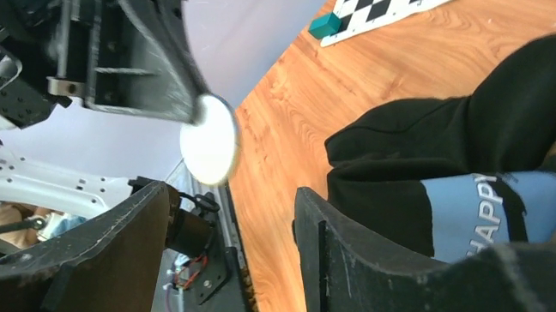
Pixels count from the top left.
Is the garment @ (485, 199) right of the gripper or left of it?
right

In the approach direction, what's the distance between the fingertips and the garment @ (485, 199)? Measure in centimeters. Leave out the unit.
2.1

